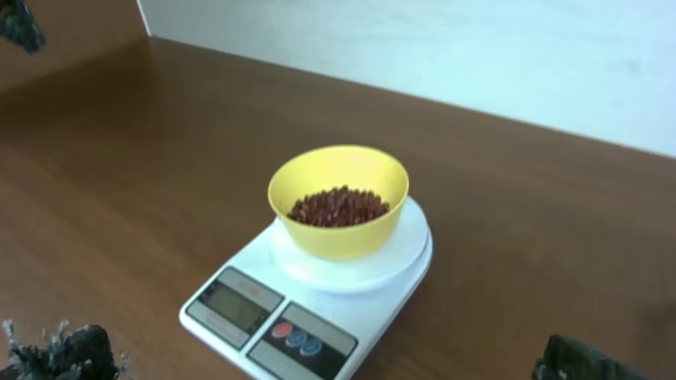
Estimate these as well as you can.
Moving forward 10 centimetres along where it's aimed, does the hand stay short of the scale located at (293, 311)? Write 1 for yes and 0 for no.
1
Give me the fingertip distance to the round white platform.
roughly 27.2 centimetres
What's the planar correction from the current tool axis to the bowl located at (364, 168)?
right 3.0 centimetres, then down 8.9 centimetres
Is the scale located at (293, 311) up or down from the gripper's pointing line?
down
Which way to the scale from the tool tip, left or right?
left
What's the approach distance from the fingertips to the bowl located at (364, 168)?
roughly 32.6 centimetres
